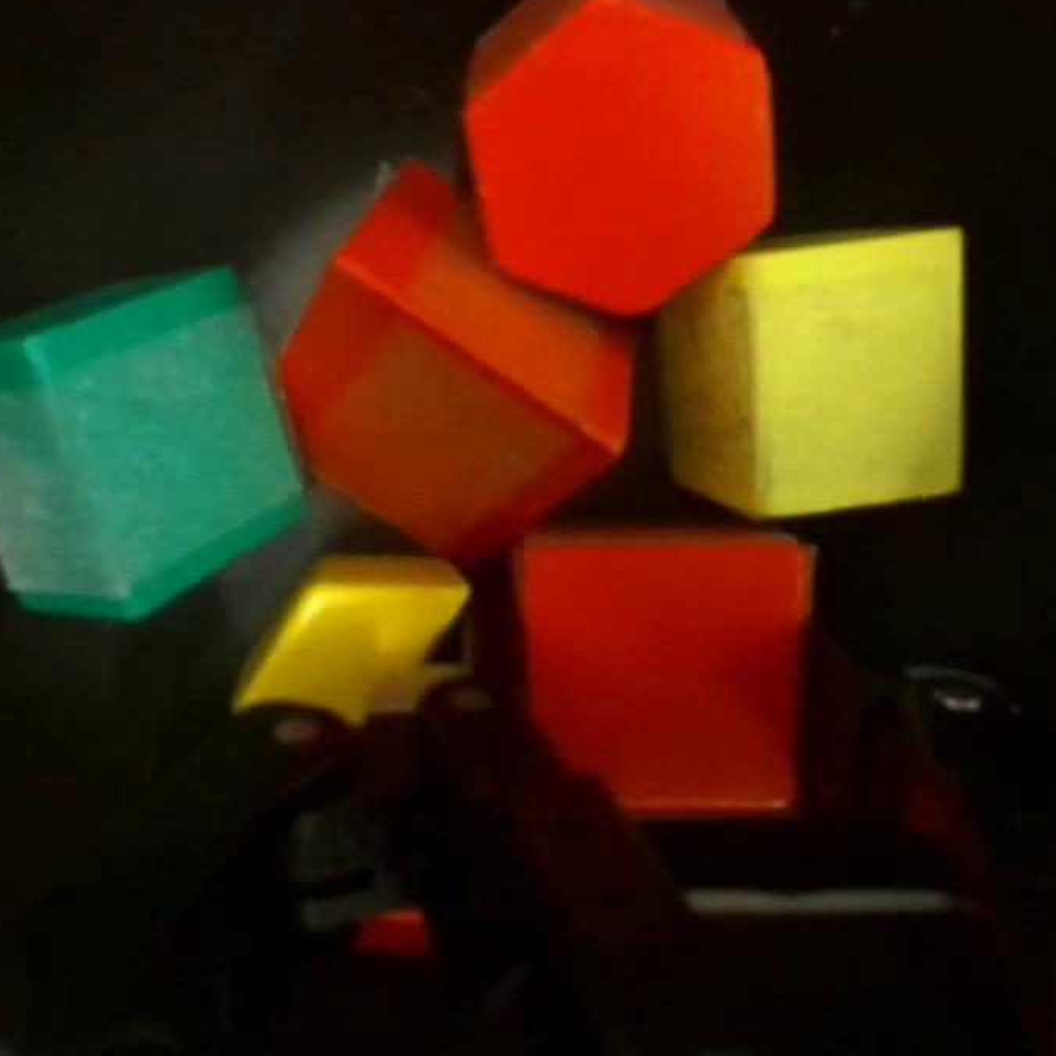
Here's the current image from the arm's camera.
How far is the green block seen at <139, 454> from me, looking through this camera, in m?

Approx. 0.130 meters

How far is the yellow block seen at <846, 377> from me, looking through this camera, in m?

Approx. 0.134 meters

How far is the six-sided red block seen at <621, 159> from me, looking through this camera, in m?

Approx. 0.126 meters

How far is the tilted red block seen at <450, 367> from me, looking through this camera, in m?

Approx. 0.134 meters

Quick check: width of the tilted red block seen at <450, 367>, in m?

Approx. 0.040 meters

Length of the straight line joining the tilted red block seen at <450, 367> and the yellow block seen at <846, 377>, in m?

Approx. 0.047 meters

